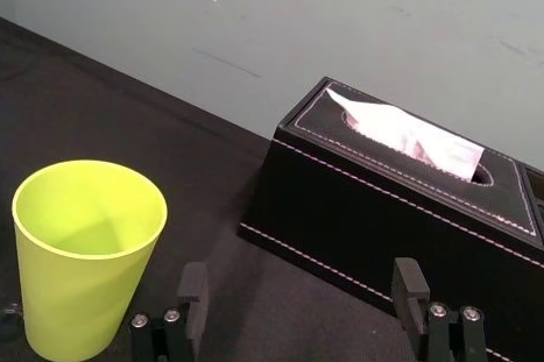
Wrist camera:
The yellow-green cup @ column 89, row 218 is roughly 54 mm across.
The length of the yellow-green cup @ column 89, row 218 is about 93 mm.
